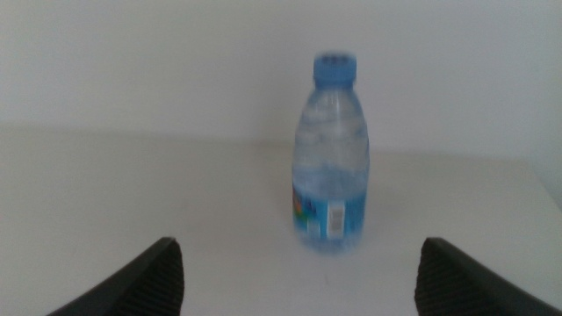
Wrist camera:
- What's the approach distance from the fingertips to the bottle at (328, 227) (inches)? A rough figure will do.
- 8 inches.
